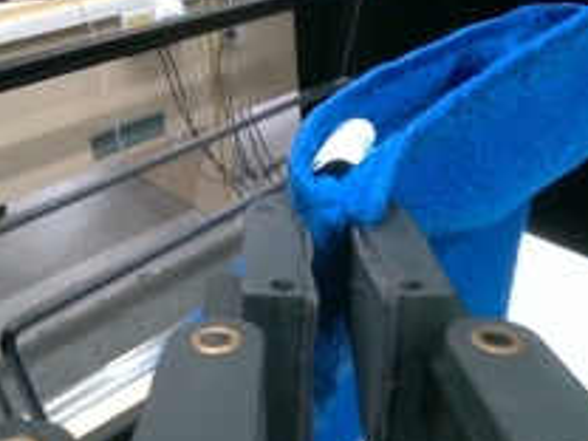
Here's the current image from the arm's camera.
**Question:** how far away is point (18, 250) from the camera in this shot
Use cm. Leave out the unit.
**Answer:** 179.4

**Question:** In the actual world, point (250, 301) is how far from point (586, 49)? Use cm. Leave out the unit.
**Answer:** 13.0

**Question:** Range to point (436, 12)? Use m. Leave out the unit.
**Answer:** 1.532

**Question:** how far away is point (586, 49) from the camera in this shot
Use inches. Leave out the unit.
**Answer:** 6.4

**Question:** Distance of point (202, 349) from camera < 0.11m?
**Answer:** yes

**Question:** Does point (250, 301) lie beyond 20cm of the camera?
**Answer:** no

